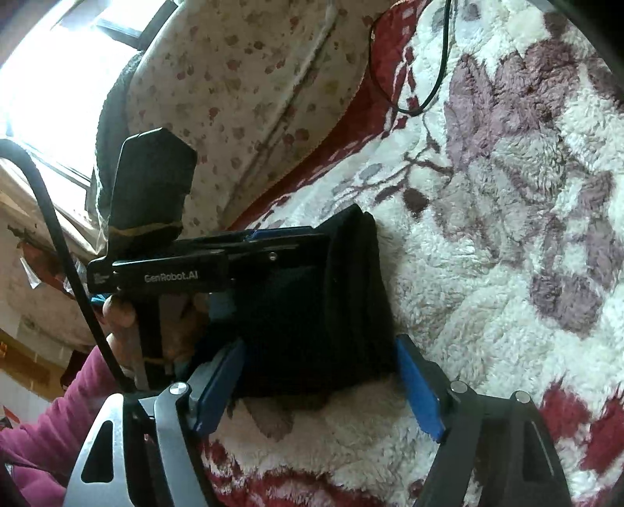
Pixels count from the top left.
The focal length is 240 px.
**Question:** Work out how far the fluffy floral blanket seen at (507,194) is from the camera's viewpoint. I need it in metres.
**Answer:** 0.089 m, roughly.

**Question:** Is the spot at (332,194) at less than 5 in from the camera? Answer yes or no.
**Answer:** No

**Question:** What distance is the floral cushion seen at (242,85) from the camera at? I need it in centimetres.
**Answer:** About 34.5 cm from the camera.

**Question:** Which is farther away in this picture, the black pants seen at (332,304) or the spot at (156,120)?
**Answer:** It would be the spot at (156,120).

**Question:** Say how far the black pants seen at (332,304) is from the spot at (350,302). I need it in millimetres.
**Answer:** It's about 9 mm.

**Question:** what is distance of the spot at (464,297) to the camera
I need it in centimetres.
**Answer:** Looks like 10.0 cm.

